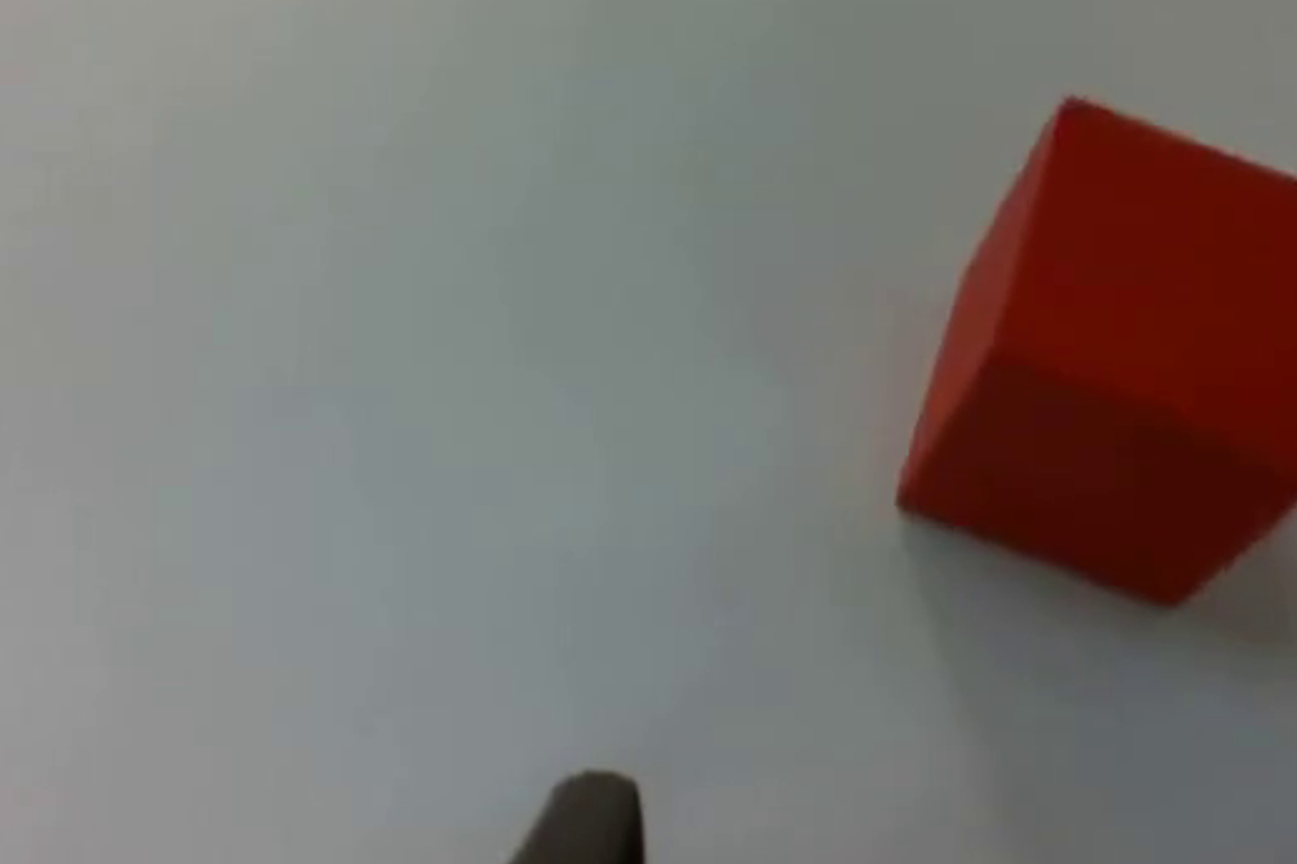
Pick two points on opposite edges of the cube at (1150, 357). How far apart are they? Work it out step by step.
Real size ~ 6.6 cm
Opposite edges: (1071, 569), (1226, 154)
Size in the image = sqrt((1226 - 1071)**2 + (569 - 154)**2) = 443 px
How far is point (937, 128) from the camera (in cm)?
27.7
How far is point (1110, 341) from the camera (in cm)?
19.8
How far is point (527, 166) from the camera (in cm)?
25.9
